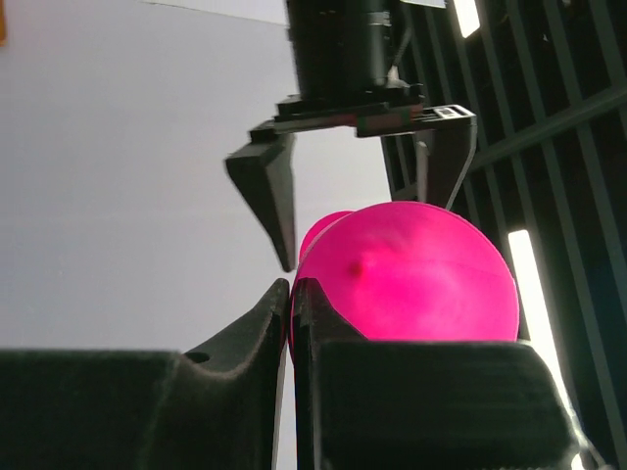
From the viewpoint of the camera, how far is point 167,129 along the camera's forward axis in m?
0.662

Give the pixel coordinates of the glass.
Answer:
[421,284]

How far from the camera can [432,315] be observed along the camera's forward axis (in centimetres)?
13.7

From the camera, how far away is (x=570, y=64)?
1467 millimetres

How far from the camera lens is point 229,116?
2.354 feet

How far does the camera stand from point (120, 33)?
0.649m

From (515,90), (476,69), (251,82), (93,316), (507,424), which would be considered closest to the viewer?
(507,424)

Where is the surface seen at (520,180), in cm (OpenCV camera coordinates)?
(93.0, -26.1, 172.5)

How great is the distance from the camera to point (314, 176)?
78.1 cm

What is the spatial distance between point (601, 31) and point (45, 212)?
1.801m

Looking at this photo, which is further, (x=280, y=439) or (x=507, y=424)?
(x=280, y=439)

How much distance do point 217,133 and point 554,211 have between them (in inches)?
63.30

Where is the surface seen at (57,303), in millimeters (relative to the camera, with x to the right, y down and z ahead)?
(-370, 93, 549)

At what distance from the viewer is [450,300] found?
0.138m

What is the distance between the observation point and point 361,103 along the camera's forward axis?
8.44 inches

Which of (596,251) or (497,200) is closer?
(596,251)

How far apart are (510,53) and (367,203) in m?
1.486

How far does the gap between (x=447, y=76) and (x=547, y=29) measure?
0.541 metres
